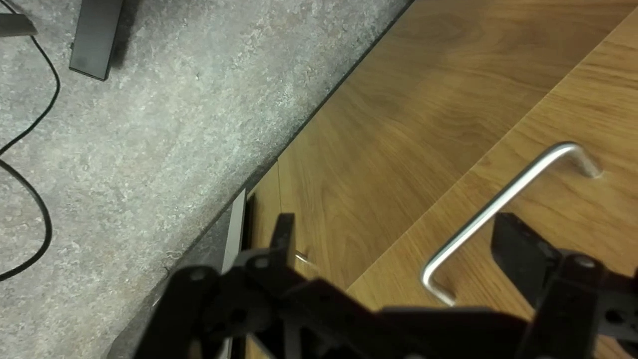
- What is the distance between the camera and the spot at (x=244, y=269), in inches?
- 4.4 inches
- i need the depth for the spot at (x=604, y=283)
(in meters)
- 0.107 meters
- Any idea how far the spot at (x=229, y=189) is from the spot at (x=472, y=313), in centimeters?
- 95.4 centimeters
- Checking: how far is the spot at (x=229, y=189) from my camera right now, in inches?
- 39.5 inches
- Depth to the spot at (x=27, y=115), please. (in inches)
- 33.6 inches
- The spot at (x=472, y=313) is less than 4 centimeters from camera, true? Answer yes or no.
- no
